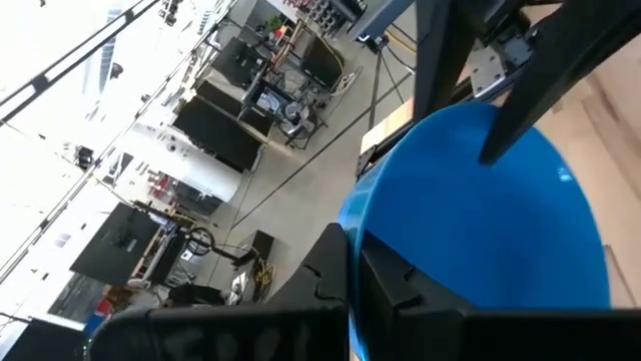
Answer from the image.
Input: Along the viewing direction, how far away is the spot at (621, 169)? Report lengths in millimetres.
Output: 308 millimetres.
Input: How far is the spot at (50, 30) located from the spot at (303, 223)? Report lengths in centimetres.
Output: 292.3 centimetres.
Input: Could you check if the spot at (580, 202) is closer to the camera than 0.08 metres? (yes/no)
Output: No.
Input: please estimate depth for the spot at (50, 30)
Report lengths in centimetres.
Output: 292.5 centimetres.
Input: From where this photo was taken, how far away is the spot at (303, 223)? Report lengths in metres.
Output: 3.248 metres.
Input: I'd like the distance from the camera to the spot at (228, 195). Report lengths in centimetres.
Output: 578.1 centimetres.
